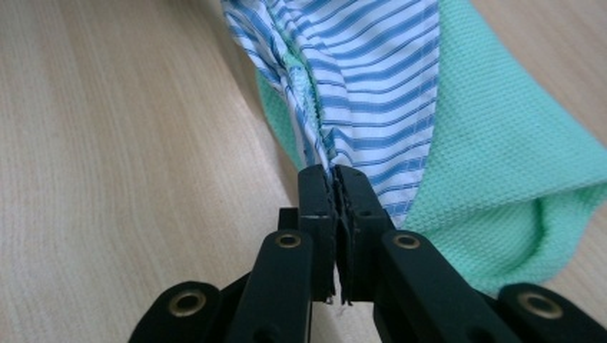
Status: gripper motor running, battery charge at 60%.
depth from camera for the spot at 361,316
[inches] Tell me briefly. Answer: Looks like 4.5 inches.
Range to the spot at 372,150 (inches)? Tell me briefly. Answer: About 4.5 inches.
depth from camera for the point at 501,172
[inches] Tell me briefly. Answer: That's 4.9 inches.
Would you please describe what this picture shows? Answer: A black gripper is at a piece of textured green fabric with a blue-and-white striped section, lying on a light wood-grain surface.
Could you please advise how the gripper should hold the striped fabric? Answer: Pinch it gently but securely.
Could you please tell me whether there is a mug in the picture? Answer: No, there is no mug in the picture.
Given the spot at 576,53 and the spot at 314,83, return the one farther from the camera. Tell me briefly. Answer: The spot at 576,53 is further away.
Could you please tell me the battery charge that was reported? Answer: The reported battery charge is 60%.
